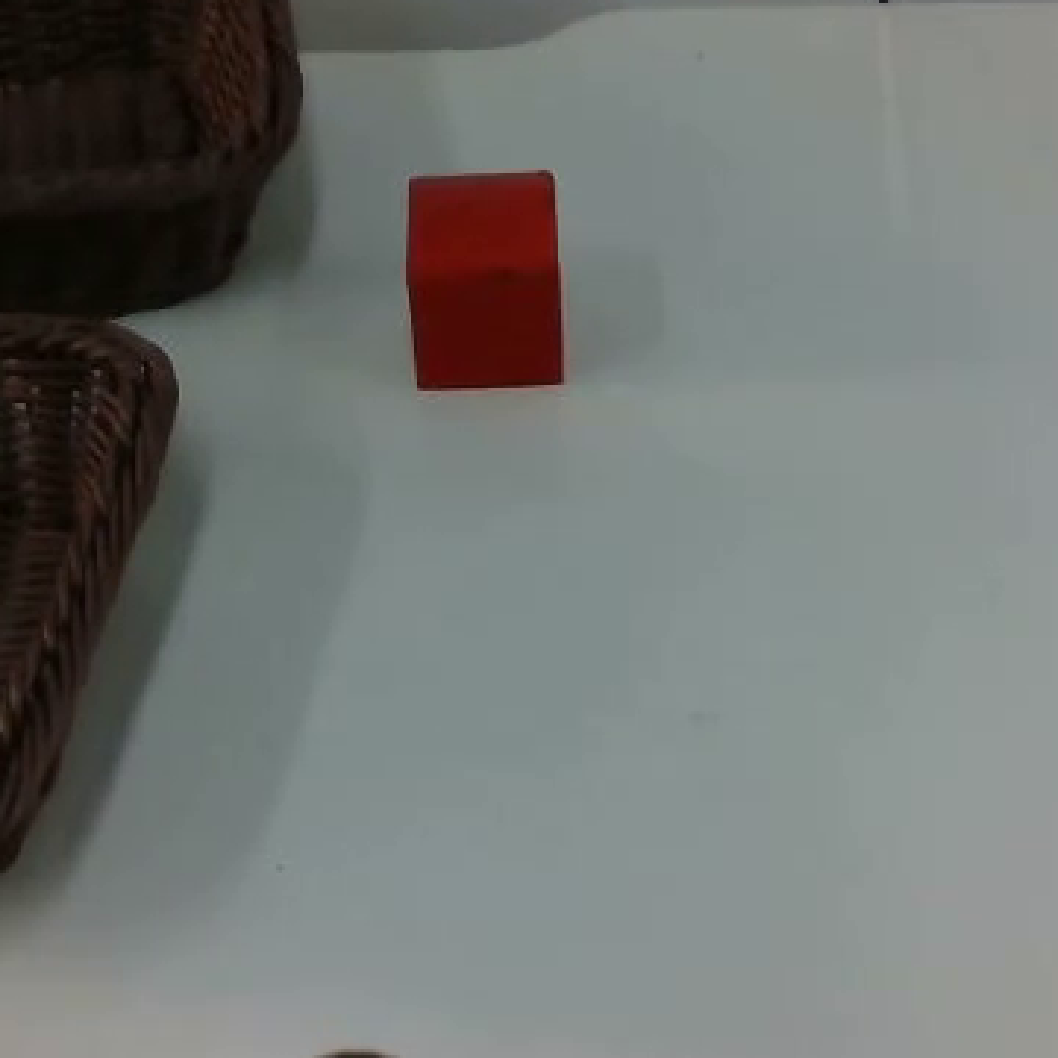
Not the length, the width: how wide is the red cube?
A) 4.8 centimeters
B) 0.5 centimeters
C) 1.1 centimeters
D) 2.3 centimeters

A)

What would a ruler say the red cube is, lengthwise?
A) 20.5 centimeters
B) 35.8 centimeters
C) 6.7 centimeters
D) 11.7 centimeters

C)

